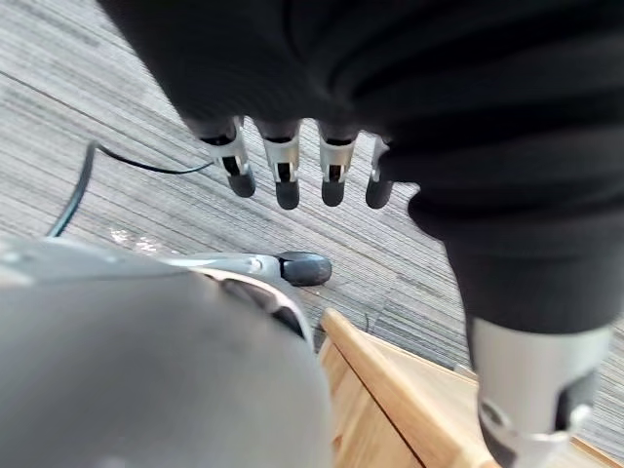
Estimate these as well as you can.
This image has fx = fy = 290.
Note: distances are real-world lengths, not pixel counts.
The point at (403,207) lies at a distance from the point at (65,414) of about 632 millimetres.
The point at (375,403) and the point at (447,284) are 417 millimetres apart.
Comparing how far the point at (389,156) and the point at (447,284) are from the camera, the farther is the point at (447,284).
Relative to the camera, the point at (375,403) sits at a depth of 332 millimetres.
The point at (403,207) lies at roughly 642 millimetres from the camera.
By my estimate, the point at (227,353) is 130 millimetres from the camera.
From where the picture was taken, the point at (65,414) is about 70 millimetres away.
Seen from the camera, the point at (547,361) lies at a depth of 75 millimetres.
